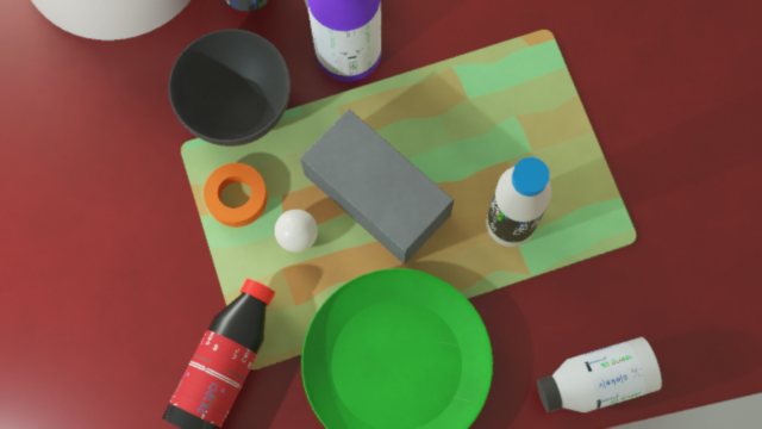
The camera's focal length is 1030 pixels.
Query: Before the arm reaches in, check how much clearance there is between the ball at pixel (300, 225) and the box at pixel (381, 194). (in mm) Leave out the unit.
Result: 28
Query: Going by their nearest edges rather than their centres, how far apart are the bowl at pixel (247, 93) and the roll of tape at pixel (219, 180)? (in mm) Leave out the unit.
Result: 16
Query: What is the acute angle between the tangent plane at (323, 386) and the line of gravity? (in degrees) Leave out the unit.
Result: 63
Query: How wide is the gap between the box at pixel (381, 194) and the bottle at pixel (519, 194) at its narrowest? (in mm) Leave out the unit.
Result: 34
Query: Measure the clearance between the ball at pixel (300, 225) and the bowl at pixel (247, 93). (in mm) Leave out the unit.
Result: 73
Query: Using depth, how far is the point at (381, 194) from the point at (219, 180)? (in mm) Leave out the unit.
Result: 160
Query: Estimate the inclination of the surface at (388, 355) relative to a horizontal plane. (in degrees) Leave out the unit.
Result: 0
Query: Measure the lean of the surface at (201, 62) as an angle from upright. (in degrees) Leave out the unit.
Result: 29
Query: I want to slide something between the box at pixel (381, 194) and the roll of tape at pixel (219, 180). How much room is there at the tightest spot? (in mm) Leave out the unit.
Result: 39
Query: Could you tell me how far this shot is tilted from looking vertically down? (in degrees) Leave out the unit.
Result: 16
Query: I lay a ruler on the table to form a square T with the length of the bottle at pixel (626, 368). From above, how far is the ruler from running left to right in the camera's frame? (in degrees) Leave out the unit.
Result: 75
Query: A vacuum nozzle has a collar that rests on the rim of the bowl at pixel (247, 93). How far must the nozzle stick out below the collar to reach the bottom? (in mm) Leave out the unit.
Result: 51
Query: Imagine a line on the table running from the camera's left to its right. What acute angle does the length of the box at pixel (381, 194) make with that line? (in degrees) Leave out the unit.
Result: 43
